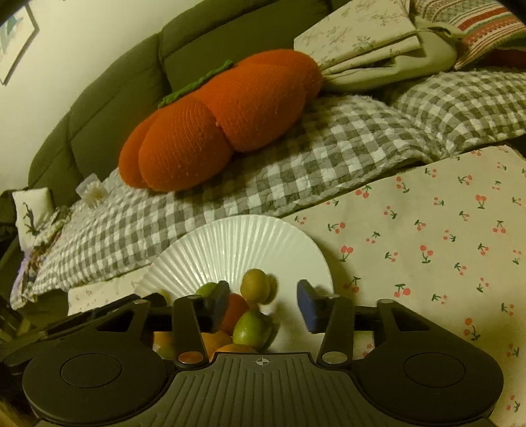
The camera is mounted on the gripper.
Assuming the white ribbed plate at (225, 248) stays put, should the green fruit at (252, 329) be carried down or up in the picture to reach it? Up.
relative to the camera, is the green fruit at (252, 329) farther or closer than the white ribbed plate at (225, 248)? Closer.
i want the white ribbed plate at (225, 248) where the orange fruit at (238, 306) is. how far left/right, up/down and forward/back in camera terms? 1.9 centimeters to the right, 4.3 centimeters down, 5.7 centimeters back.
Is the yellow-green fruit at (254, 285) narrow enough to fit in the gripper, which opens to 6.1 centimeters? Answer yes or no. Yes.
